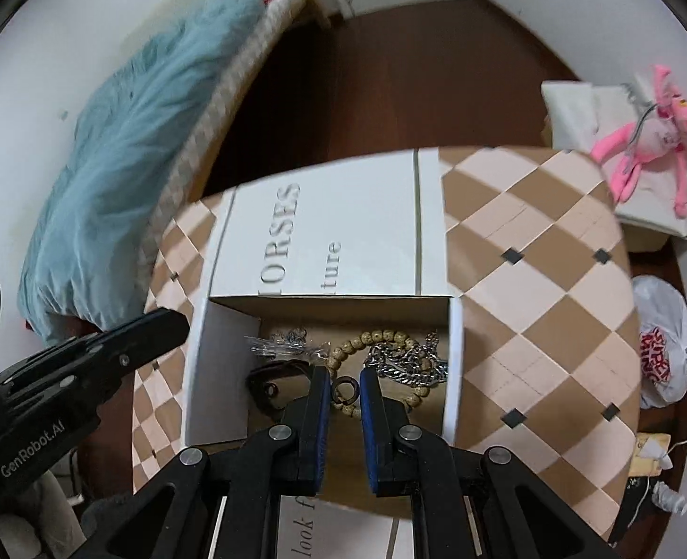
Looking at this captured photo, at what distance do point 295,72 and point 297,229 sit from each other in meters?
1.52

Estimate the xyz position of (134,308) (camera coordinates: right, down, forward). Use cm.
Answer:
(-33.6, 4.0, 38.0)

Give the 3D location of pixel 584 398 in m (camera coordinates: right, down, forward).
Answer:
(0.172, 0.080, 0.141)

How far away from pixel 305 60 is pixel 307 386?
1760 mm

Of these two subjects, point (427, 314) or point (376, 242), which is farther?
point (376, 242)

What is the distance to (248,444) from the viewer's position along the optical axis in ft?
0.23

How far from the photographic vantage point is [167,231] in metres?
0.39

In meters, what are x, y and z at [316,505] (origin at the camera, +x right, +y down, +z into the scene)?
(-0.023, 0.185, 0.186)

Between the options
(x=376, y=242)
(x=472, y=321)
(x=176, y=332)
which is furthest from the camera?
(x=376, y=242)

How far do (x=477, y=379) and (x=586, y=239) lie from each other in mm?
149

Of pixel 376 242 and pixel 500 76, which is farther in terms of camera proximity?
pixel 500 76

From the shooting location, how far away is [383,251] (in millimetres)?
241

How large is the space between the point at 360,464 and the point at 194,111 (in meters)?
0.69

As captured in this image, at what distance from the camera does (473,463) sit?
0.07 m

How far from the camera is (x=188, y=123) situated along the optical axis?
1.606 ft

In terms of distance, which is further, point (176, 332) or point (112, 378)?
point (176, 332)

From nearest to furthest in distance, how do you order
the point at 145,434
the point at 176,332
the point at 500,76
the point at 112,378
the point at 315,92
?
the point at 112,378 < the point at 176,332 < the point at 145,434 < the point at 500,76 < the point at 315,92

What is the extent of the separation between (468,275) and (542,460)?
0.499 ft

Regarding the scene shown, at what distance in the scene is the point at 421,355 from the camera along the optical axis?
19.4 cm

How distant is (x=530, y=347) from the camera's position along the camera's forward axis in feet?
0.56

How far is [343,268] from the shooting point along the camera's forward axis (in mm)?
250

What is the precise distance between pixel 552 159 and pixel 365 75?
117.0 centimetres

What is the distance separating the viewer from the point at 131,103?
20.89 inches
